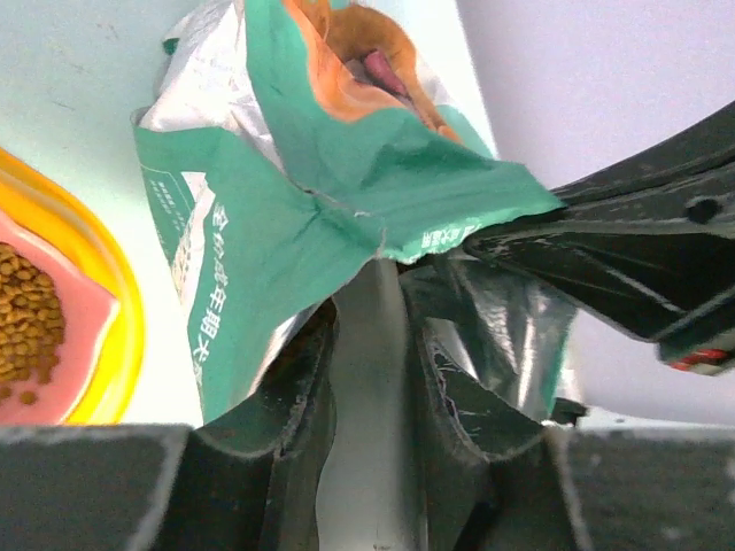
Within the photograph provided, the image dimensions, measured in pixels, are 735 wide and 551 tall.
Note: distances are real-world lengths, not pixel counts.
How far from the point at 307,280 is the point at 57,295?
26.0 cm

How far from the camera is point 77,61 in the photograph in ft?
1.074

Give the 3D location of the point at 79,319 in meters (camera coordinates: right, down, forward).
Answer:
(-0.164, 0.025, 0.287)

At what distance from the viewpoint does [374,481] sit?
10.3 centimetres

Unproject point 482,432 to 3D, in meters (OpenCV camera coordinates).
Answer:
(0.017, 0.023, 0.071)

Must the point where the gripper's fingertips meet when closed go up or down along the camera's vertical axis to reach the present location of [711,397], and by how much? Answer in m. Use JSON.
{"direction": "down", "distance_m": 0.176}

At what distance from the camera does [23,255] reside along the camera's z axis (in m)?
0.277

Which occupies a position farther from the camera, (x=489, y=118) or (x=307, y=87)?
(x=489, y=118)

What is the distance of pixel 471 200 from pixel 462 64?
598 mm

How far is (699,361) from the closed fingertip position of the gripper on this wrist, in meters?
0.114

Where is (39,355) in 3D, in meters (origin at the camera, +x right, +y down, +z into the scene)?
(-0.186, 0.045, 0.286)

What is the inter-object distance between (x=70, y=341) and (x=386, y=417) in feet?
0.827

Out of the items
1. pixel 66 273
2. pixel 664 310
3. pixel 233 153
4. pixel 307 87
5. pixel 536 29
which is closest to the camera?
pixel 233 153

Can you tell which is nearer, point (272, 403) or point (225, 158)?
point (272, 403)

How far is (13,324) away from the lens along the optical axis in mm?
277

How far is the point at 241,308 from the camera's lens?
0.111m

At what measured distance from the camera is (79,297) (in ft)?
0.924

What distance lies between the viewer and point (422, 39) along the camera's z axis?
0.601 meters

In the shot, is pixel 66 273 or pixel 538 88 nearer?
pixel 66 273

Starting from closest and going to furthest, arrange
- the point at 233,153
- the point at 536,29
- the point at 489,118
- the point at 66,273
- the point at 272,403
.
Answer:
the point at 272,403
the point at 233,153
the point at 66,273
the point at 536,29
the point at 489,118

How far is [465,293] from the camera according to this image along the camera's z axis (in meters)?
0.179

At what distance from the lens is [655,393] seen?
812mm

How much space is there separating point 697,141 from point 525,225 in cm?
5.7

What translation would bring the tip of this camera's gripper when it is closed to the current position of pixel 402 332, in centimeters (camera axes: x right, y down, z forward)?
(0.6, -0.3, -1.9)

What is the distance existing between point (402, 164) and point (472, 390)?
0.070 meters

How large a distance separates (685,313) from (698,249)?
2.6 centimetres

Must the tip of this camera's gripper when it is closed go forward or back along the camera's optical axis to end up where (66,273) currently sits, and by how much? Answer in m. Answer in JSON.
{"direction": "forward", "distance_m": 0.126}
